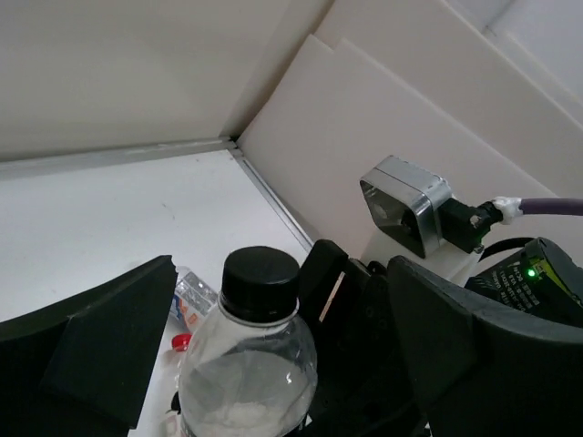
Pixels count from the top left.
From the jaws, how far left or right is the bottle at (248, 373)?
left by 0.5 inches
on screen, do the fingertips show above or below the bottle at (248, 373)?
above
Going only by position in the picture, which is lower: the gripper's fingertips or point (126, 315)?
point (126, 315)
